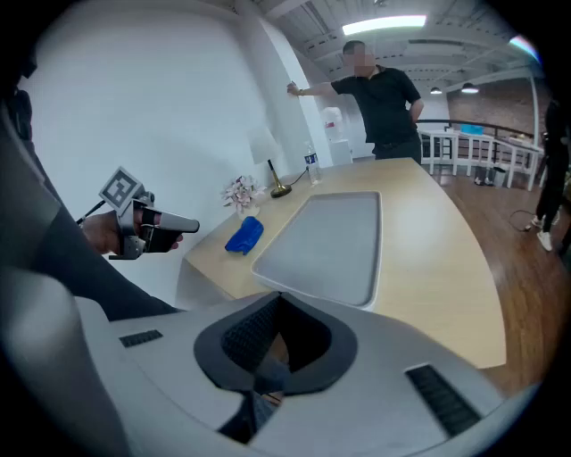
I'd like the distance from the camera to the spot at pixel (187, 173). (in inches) about 22.7 inches
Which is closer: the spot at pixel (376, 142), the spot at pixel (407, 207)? the spot at pixel (407, 207)
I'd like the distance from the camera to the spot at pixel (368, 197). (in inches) about 15.8 inches
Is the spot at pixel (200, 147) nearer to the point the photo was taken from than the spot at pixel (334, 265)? no
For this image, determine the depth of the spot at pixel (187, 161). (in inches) about 22.4 inches
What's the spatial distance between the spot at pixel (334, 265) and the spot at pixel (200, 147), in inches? about 33.1 inches
